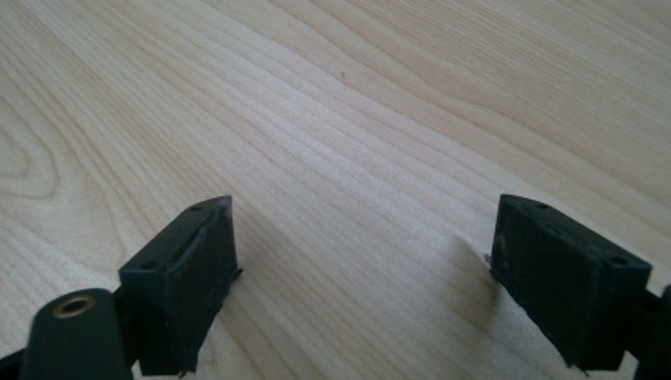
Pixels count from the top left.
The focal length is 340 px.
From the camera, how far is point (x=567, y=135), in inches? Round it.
about 6 in
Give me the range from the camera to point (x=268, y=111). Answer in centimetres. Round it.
about 15 cm
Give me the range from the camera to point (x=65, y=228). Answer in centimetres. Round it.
about 12 cm
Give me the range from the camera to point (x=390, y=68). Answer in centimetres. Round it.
about 17 cm
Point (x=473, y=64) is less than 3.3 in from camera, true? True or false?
false
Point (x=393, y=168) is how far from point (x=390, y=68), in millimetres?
about 56 mm
